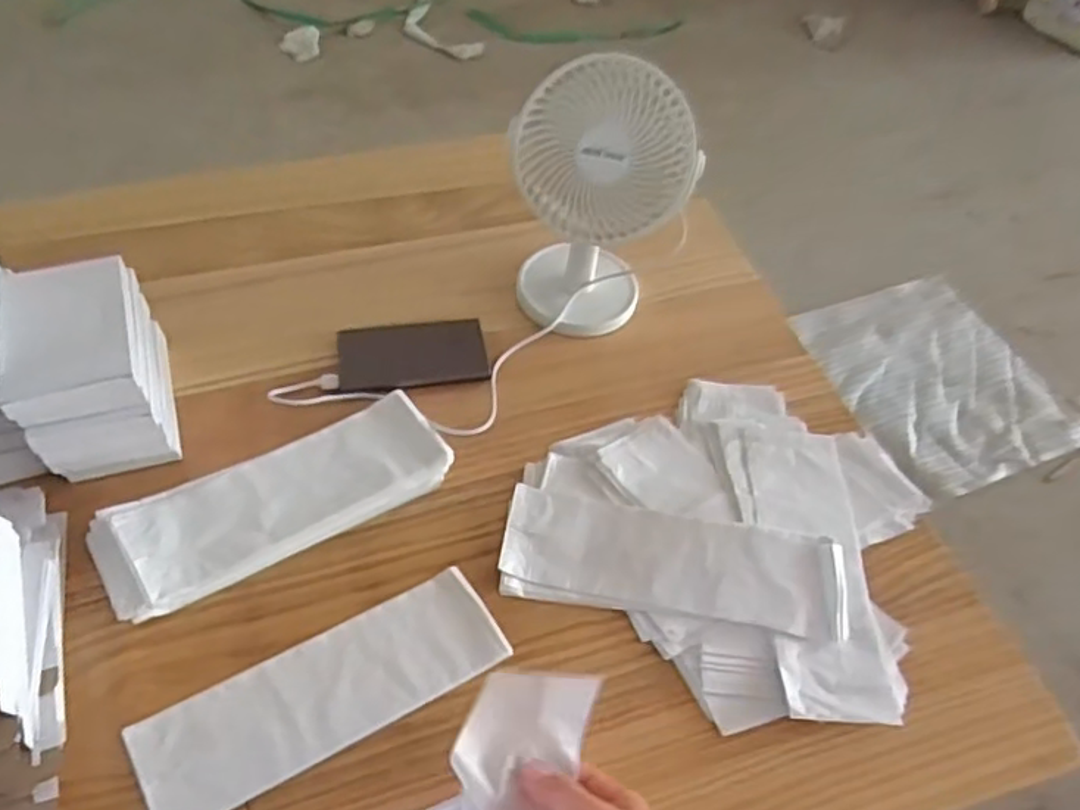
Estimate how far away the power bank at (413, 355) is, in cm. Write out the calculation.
Edge pixels: (337, 364), (487, 350)
Physical size ≈ 13.2 cm
Apparent size = √((487 − 337)² + (364 − 350)²) = 151 px
Focal length ≈ 840 px
Depth = focal length × physical size ÷ apparent size = 840 × 13.2 ÷ 151 = 73.4 cm
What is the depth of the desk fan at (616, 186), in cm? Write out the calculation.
Edge pixels: (606, 52), (606, 335)
Physical size ≈ 23.8 cm
Apparent size = 335 − 52 = 283 px
Depth = focal length × physical size ÷ apparent size = 840 × 23.8 ÷ 283 = 70.6 cm
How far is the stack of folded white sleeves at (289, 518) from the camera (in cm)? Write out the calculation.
Edge pixels: (101, 575), (442, 438)
Physical size ≈ 28.4 cm
Apparent size = √((442 − 101)² + (575 − 438)²) = 367 px
Depth = focal length × physical size ÷ apparent size = 840 × 28.4 ÷ 367 = 65.0 cm
